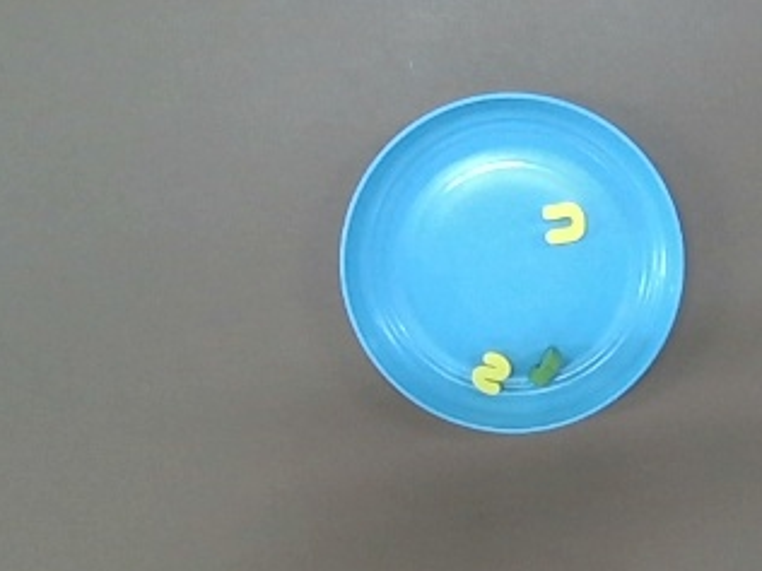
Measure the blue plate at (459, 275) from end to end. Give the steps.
Actual size ≈ 19.7 cm
Endpoints: (341, 263), (683, 263)
Size in the image = 683 − 341 = 342 px
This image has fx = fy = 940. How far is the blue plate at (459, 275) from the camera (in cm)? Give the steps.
Distance from the camera = focal length × actual size / size in the image = 940 × 19.7 / 342 = 54.1 cm
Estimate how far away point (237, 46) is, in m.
0.545
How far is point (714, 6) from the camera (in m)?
0.539
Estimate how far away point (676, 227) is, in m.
0.528
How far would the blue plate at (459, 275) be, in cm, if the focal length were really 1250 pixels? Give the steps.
Distance from the camera = focal length × actual size / size in the image = 1250 × 19.7 / 342 = 72.0 cm
